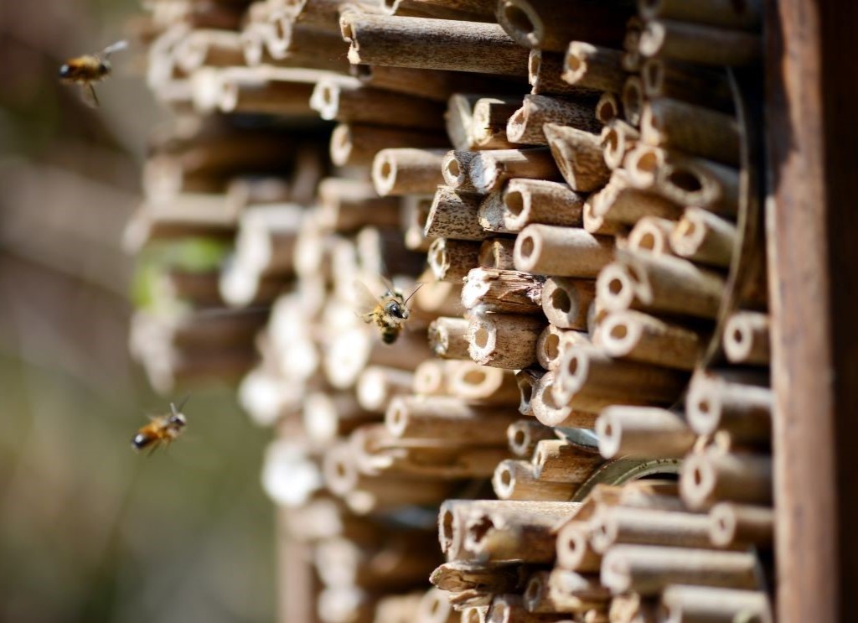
- Camera distance of the bee seen at x=90, y=70 in millimeters?
= 277
